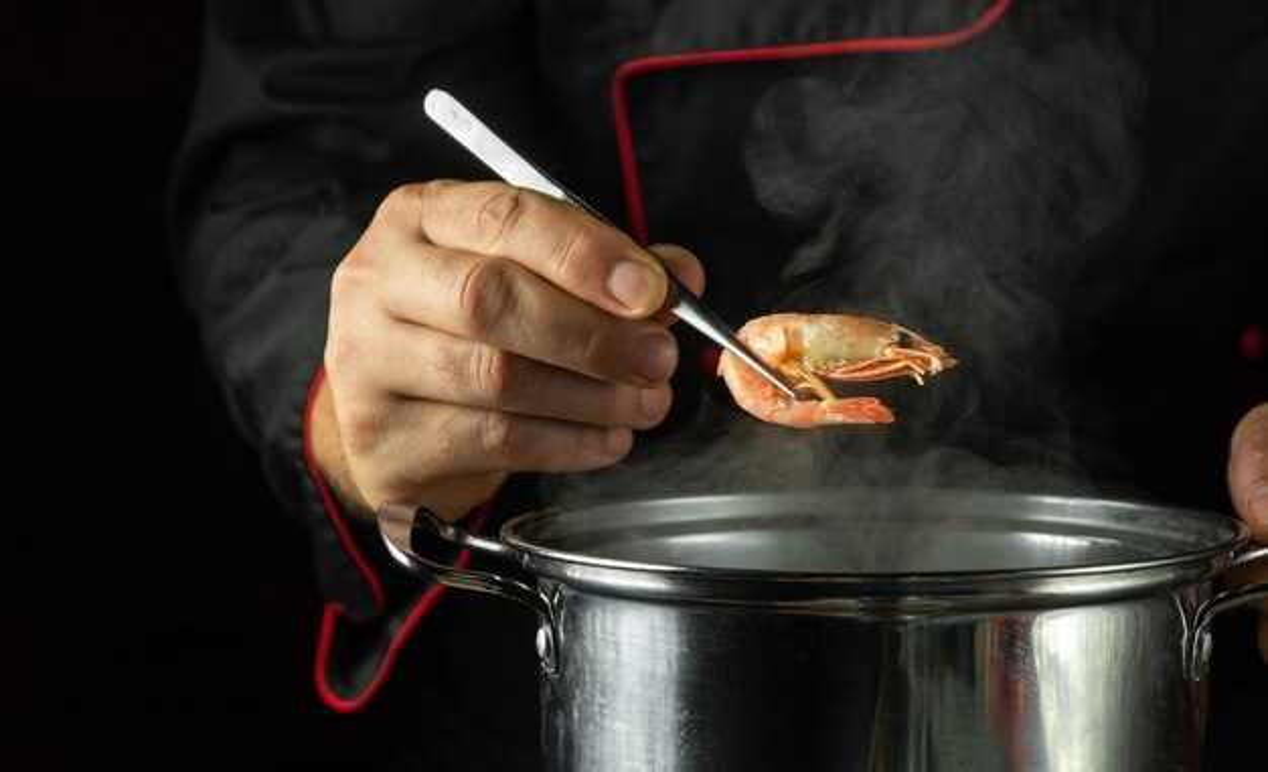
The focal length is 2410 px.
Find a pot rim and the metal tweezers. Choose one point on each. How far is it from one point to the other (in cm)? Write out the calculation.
Pot rim: at (884, 586), depth: about 57.6 cm
Metal tweezers: at (558, 191), depth: about 71.7 cm
Difference across the image: about 13.4 cm
Depth difference = 71.7 - 57.6 = 14.1 cm
Distance = sqrt(difference across the image^2 + depth difference^2) = sqrt(13.4^2 + 14.1^2) = 19.5 cm
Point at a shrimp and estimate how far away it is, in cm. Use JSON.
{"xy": [825, 361], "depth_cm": 72.8}
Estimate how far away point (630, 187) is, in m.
0.91
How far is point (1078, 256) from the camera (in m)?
0.89
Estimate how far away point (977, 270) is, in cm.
87.2
